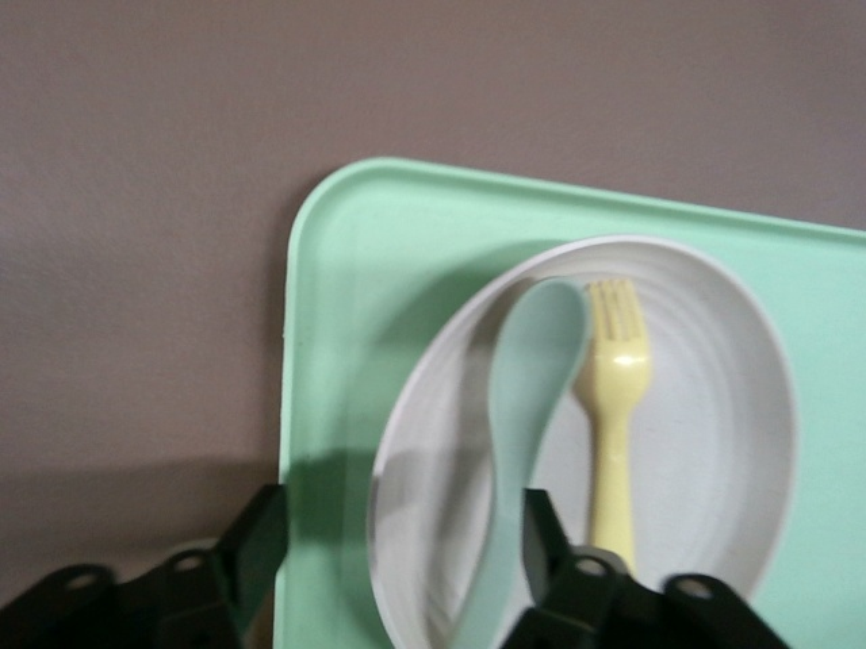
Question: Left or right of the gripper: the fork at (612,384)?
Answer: Right.

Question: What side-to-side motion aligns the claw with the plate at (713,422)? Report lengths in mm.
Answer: Right by 133 millimeters.

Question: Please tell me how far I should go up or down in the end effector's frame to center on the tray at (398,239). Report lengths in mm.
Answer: For the arm to point straight at the tray at (398,239), its up/down shift in the gripper frame is 92 millimeters up.

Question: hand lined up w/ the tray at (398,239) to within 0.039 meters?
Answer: No.

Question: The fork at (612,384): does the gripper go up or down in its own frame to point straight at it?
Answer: In the tool frame, the vertical direction toward the fork at (612,384) is up.

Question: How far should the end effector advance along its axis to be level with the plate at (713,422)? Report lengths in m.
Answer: Roughly 0.07 meters.

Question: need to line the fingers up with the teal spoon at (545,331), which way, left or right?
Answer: Right.

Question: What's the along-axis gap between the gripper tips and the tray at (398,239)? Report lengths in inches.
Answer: Roughly 1 inch.

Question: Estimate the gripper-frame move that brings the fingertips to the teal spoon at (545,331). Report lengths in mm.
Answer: The gripper should go 46 millimeters to the right, 61 millimeters up and 14 millimeters forward.

